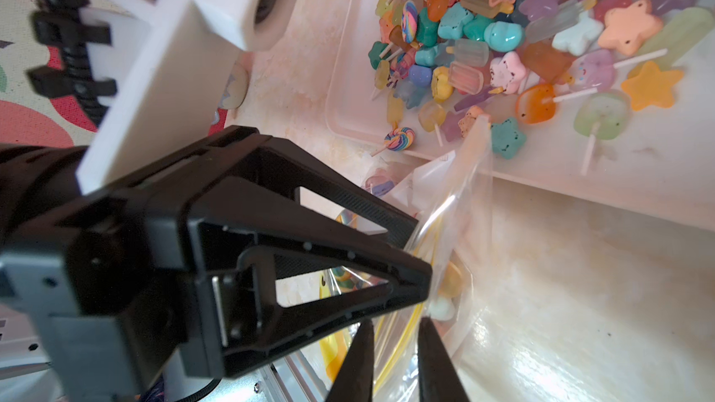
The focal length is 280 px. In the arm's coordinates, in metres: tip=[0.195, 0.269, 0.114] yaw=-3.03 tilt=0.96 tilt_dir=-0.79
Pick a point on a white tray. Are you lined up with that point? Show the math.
White tray: at (696, 166)
Spot straight below the gripper: (507, 298)
Error right in the image ≈ 0.089 m
Error up in the image ≈ 0.059 m
Image right, in the arm's axes = (cos(yaw), sin(yaw)) = (cos(-3.03), sin(-3.03)) = (-0.994, -0.111)
Image up, in the arm's axes = (-sin(yaw), cos(yaw)) = (0.111, -0.994)
Move = error right * image right + error up * image up = 0.089 * (-0.994, -0.111) + 0.059 * (0.111, -0.994) = (-0.082, -0.069) m
New position = tip + move = (0.195, 0.269) + (-0.082, -0.069) = (0.113, 0.200) m
Distance to move = sqrt((-0.082)^2 + (-0.069)^2) = 0.107 m
Lined up (within 0.02 m)? 0.107 >= 0.02, so no
